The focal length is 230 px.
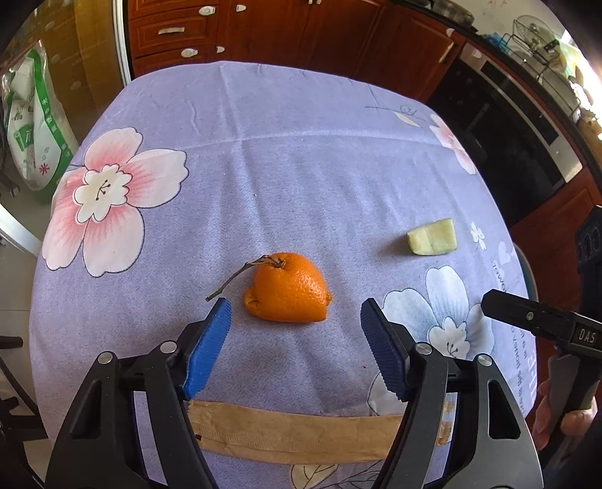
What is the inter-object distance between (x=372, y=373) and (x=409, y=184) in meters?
0.192

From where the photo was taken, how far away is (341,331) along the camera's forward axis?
0.143m

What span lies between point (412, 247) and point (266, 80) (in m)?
0.281

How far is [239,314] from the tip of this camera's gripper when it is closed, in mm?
35

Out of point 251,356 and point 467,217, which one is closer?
point 251,356

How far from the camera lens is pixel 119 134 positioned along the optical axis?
6.90 inches

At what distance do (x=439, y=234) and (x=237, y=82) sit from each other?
303 mm

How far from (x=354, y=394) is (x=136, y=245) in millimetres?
181

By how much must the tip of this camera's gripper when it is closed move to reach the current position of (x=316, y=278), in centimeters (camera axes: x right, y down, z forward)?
(1.3, -1.4, 0.6)

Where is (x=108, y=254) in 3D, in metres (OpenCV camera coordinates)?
(-0.135, 0.008, 0.129)

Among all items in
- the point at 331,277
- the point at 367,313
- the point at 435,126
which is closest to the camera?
the point at 367,313

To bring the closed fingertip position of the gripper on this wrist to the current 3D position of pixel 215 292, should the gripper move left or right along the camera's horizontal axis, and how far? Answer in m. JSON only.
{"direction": "left", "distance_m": 0.049}

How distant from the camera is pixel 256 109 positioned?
0.737ft

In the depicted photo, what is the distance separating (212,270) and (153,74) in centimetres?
33.7

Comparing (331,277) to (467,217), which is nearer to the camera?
(331,277)

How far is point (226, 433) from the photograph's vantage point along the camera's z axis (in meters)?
0.099

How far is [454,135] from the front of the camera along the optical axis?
0.339m

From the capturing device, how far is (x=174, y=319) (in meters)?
0.124

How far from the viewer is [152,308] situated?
123 millimetres

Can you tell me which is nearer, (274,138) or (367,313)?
(367,313)

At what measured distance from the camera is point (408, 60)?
704mm

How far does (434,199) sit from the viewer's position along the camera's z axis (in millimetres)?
225

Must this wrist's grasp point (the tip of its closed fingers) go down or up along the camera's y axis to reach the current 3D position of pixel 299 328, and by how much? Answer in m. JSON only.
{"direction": "down", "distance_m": 0.019}

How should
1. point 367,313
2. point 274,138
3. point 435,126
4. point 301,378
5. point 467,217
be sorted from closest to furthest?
1. point 367,313
2. point 301,378
3. point 274,138
4. point 467,217
5. point 435,126

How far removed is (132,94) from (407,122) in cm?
41.0

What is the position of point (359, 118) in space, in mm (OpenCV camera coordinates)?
(85, -163, 261)

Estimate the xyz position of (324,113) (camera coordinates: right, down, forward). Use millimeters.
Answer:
(36, -159, 248)
